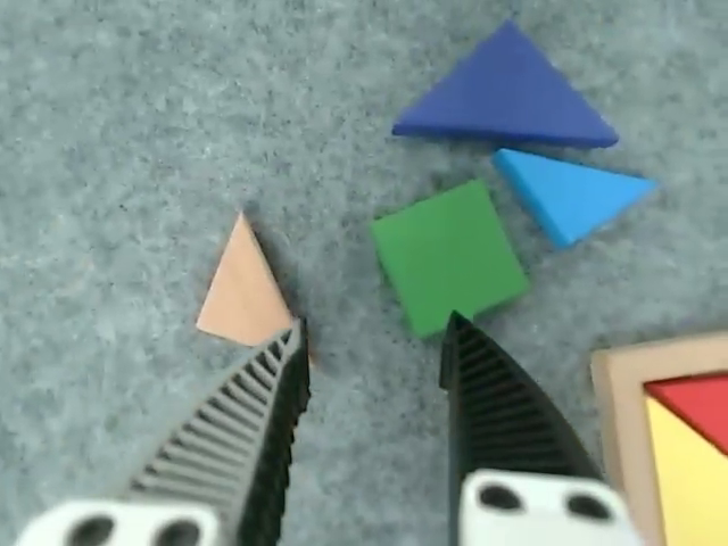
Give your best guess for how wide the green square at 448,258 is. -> 3.5 cm
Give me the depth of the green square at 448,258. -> 14.5 cm
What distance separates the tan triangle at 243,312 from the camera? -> 14.0 cm
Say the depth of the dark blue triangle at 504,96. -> 15.0 cm
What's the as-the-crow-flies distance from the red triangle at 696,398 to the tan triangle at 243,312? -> 13.2 cm
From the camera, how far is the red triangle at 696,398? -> 14.9 cm
